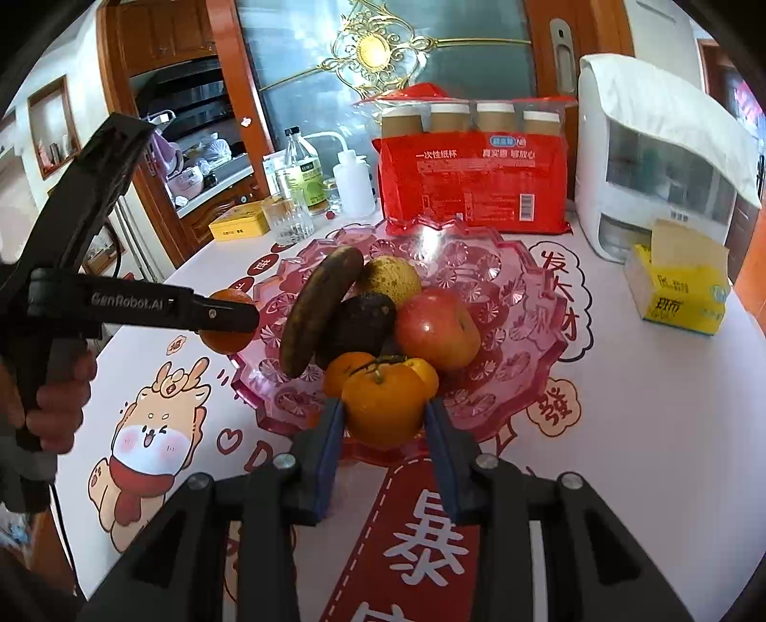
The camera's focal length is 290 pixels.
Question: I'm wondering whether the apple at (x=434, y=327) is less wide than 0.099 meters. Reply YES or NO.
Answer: YES.

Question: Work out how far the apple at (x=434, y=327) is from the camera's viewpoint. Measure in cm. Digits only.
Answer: 20.7

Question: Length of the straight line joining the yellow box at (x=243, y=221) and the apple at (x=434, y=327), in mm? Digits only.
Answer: 535

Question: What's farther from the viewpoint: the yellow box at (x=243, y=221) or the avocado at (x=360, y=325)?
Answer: yellow box

